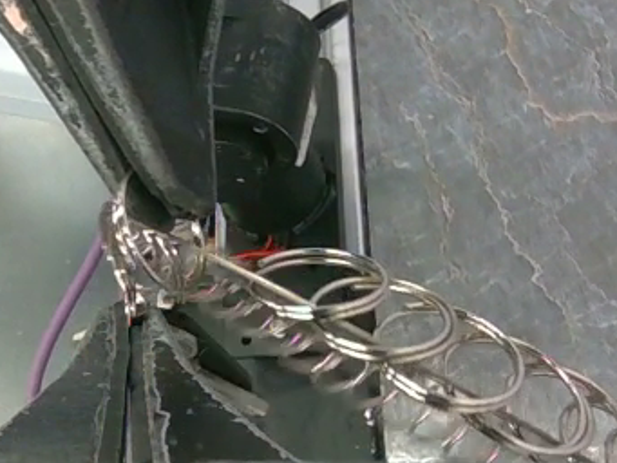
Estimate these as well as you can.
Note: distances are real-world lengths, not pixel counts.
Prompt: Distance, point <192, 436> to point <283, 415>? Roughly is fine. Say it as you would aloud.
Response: three hundred forty-one millimetres

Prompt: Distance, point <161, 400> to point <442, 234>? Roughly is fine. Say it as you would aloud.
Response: three hundred fifty-nine millimetres

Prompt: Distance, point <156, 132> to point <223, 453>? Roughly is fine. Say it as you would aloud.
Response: sixty-three millimetres

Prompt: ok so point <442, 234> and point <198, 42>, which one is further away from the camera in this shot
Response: point <442, 234>

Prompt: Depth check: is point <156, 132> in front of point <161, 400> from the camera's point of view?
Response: nope

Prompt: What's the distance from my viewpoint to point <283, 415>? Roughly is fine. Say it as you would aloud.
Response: four hundred eighteen millimetres

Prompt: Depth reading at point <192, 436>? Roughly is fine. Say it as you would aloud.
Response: eighty-five millimetres

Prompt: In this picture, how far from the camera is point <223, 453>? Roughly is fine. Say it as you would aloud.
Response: eighty millimetres

